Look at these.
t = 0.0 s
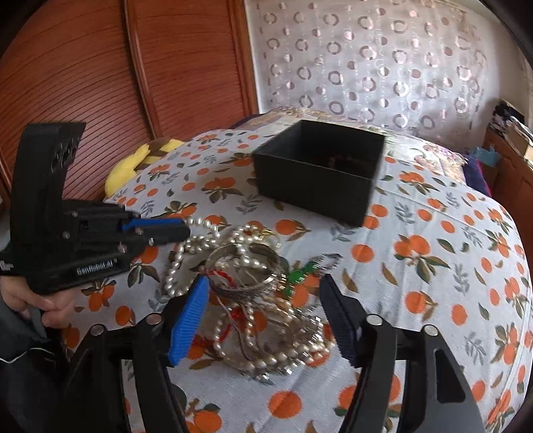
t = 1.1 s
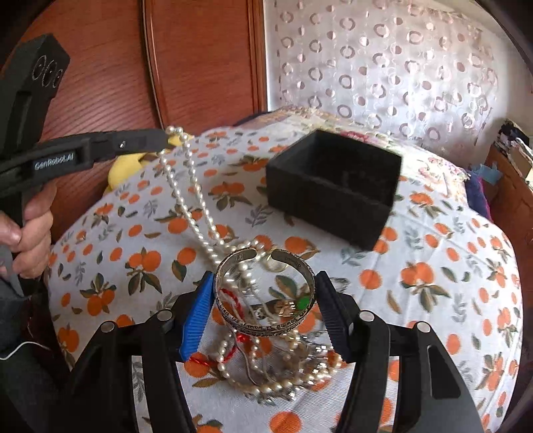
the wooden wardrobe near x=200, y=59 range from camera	0.733 m
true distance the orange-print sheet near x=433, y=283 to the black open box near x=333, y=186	0.145 m
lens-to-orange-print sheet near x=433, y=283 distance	0.149 m
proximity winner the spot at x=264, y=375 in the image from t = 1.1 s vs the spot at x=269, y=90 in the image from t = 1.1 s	The spot at x=264, y=375 in the image from t = 1.1 s
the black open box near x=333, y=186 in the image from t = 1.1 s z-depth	0.165 m
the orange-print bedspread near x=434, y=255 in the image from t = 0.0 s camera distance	0.155 m
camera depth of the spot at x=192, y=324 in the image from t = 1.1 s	0.075 m
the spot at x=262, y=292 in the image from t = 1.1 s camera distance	0.165 m
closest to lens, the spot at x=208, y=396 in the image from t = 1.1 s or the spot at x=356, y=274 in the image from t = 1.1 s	The spot at x=208, y=396 in the image from t = 1.1 s
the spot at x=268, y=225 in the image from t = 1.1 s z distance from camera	0.217 m
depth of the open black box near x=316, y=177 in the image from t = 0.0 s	0.185 m
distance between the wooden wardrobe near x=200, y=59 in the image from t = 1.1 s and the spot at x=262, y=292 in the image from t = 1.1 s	1.085 m
